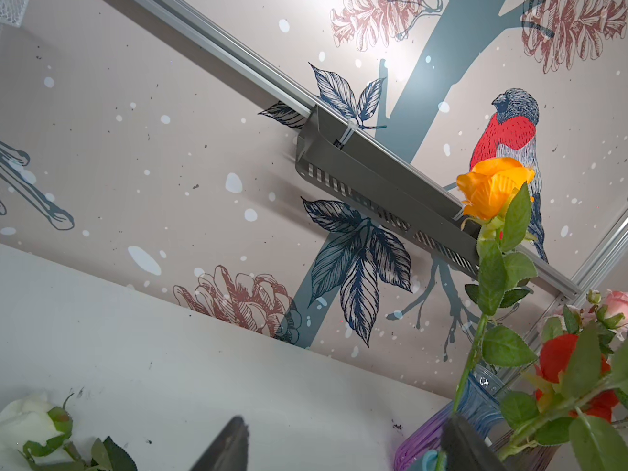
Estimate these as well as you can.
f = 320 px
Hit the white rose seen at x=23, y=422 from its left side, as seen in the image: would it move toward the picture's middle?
yes
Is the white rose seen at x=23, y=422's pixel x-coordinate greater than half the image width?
no
